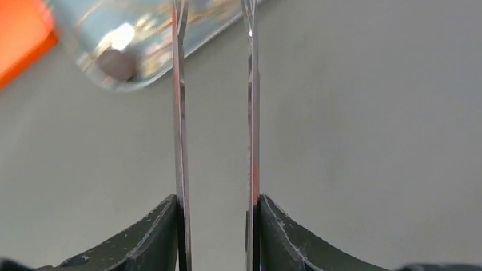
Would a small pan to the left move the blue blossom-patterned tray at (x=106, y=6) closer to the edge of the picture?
no
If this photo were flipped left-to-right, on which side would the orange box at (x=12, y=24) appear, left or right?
right
